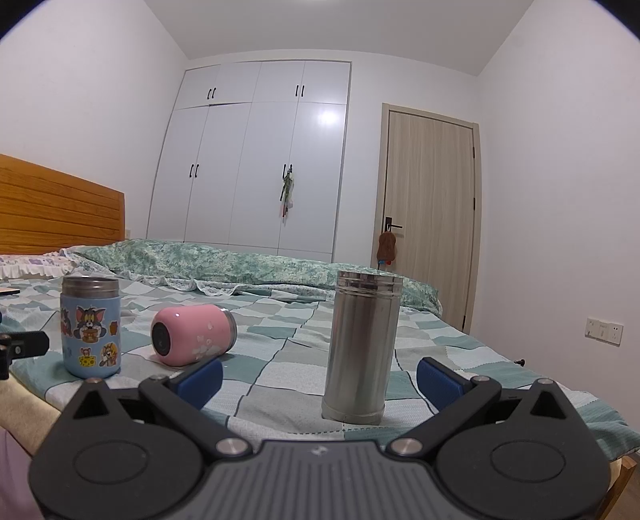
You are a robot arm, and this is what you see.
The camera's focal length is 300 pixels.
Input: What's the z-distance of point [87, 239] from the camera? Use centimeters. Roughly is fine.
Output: I'd estimate 153 centimeters.
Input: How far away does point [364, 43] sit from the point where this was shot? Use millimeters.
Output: Depth: 2098 millimeters.
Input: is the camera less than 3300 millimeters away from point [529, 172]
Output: Yes
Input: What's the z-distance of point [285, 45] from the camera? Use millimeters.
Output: Roughly 2194 millimeters.
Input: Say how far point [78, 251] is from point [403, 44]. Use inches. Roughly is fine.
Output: 119 inches
